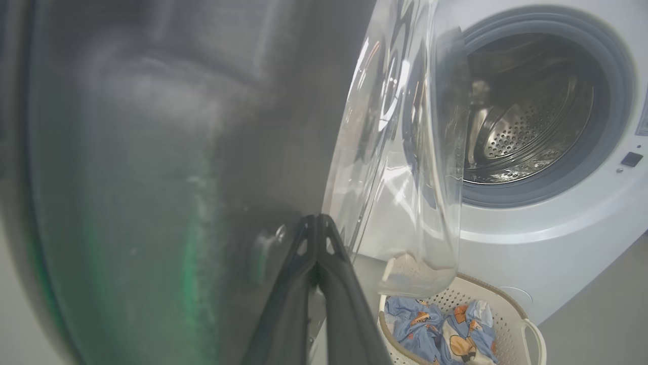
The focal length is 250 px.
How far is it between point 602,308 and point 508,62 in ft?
2.629

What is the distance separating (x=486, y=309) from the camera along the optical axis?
53.5 centimetres

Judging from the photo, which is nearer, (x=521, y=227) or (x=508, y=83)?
(x=508, y=83)

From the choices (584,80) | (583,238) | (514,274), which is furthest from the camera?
(514,274)

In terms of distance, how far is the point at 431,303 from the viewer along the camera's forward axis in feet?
1.922

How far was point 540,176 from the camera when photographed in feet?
1.497

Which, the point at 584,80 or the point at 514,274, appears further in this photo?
the point at 514,274

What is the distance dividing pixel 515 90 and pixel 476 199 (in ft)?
0.698

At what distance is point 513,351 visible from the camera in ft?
1.574

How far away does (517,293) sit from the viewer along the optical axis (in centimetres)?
56.6

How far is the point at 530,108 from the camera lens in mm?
420

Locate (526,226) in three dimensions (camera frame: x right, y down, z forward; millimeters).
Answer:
(411, 67, 500)

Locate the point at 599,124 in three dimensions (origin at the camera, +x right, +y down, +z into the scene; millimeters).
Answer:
(441, -112, 380)

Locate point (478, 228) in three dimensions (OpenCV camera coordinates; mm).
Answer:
(333, 76, 538)

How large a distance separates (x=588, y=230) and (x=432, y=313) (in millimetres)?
333

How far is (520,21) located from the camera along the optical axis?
0.355 m

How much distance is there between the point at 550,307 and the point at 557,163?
1.163ft

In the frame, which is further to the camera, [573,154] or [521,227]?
[521,227]

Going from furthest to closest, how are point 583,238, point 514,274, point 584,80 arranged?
point 514,274 > point 583,238 > point 584,80

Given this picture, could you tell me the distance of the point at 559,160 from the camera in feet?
1.423

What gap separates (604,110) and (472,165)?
209 millimetres

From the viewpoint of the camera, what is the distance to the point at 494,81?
0.418m

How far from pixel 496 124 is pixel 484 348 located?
1.400 ft
